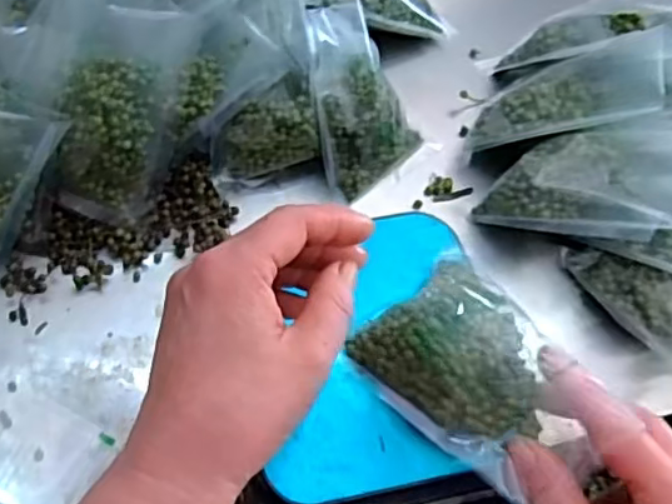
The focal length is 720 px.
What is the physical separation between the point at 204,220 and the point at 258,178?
55 mm

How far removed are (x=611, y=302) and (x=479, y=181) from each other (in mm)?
113

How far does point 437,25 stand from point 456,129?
85 millimetres

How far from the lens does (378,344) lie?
1.251 ft

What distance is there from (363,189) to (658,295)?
7.14 inches

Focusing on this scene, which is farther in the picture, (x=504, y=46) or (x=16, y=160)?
(x=504, y=46)

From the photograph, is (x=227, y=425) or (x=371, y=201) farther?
(x=371, y=201)

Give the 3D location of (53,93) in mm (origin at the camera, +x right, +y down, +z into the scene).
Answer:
(-162, -91, 390)

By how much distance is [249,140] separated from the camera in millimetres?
462

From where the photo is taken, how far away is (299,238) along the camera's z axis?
0.30 metres

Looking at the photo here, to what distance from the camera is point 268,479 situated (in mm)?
354

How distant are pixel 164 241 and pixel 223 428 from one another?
0.21 m

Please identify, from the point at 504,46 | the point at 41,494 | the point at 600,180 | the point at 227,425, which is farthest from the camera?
the point at 504,46

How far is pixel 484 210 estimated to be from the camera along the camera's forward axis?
1.678 feet

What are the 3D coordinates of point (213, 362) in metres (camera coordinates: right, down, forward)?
(-0.046, 0.041, 0.264)

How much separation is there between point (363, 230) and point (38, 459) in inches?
8.72

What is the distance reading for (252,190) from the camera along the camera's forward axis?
19.11 inches

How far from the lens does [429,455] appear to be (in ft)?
1.25

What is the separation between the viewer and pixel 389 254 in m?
0.43

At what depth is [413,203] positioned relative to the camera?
0.52 meters

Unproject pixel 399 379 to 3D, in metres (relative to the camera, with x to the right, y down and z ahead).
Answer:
(0.028, 0.064, 0.378)

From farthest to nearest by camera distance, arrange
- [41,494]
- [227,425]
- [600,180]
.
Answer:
1. [600,180]
2. [41,494]
3. [227,425]

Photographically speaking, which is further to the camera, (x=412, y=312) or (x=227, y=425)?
(x=412, y=312)
